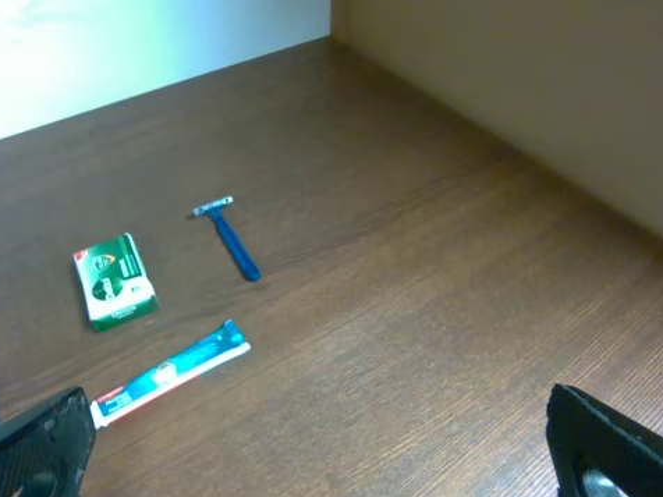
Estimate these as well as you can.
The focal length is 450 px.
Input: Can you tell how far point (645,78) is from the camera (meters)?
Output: The depth is 0.45 m.
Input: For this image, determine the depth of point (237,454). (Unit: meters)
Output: Maybe 0.33 m.
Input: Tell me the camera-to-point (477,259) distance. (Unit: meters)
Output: It's roughly 0.46 m from the lens.
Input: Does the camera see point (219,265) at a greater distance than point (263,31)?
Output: no
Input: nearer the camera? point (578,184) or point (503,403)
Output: I'd say point (503,403).
